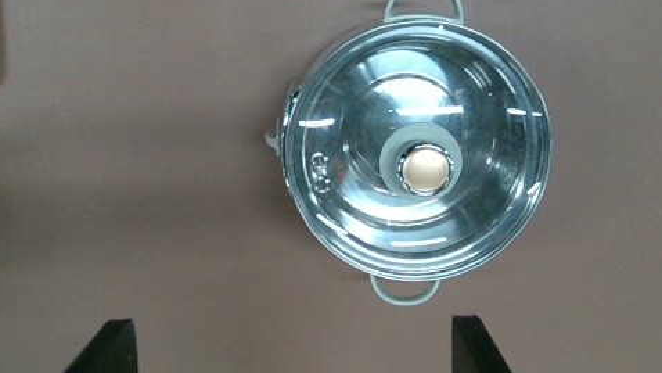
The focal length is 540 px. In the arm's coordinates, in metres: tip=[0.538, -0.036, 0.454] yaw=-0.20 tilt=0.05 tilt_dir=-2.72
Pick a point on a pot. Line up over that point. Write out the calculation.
Pot: at (412, 142)
Spot straight below the gripper: (332, 131)
Offset right in the image ≈ 0.069 m
Offset up in the image ≈ 0.008 m, after correcting for the viewing angle (in raw pixels, the point is below the landing spot)
Image right, in the arm's axes = (cos(yaw), sin(yaw)) = (cos(-0.20), sin(-0.20)) = (0.980, -0.199)
Image up, in the arm's axes = (-sin(yaw), cos(yaw)) = (0.199, 0.980)
Move = offset right · image right + offset up · image up = 0.069 · (0.980, -0.199) + 0.008 · (0.199, 0.980) = (0.069, -0.006) m
Target = tip + move = (0.538, -0.036) + (0.069, -0.006) = (0.607, -0.042) m
Length of the move = √(0.069² + (-0.006)²) = 0.069 m
Lined up already (within 0.02 m)? 0.069 ≥ 0.02, so no
